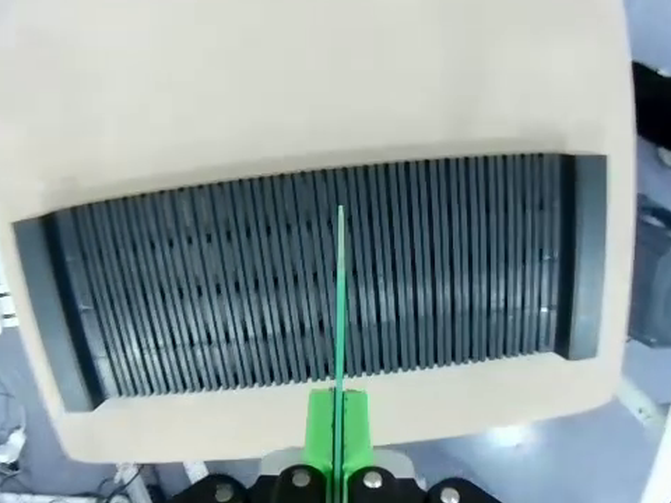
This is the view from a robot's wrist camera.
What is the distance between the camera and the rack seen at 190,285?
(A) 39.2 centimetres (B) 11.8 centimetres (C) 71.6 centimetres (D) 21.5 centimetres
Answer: A
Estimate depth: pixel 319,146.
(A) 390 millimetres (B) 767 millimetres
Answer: A
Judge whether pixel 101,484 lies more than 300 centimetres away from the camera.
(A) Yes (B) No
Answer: B
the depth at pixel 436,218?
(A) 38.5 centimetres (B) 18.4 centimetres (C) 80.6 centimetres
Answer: A
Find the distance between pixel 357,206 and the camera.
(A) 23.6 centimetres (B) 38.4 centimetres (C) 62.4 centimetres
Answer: B
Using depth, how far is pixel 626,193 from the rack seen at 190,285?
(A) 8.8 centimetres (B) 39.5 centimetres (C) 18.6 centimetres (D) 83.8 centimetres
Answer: B
